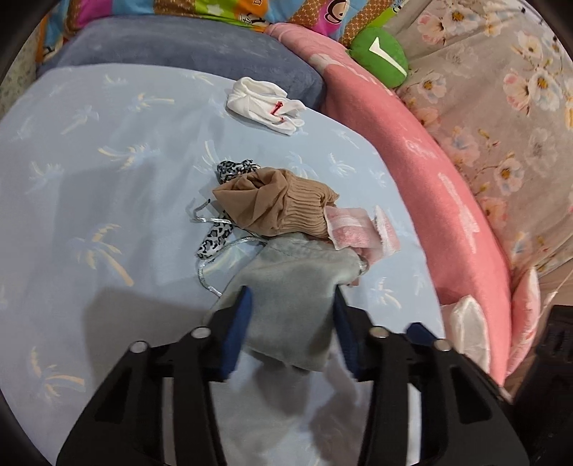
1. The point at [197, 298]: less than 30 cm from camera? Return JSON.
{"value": true}
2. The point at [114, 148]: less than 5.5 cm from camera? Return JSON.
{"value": false}
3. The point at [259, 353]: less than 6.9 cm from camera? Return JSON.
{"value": false}
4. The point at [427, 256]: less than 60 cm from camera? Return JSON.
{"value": true}
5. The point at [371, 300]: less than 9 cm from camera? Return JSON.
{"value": false}
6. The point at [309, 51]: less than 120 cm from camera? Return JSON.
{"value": true}
